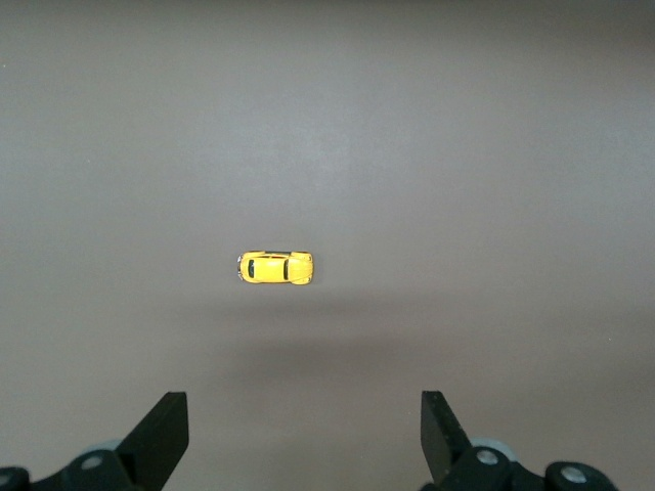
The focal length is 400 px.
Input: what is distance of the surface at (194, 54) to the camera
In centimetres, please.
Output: It's about 57.0 cm away.
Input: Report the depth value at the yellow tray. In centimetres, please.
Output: I don't see a yellow tray.
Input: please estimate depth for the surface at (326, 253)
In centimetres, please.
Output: Around 60.3 cm.
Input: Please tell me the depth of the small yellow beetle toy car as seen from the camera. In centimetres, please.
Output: Roughly 56.7 cm.
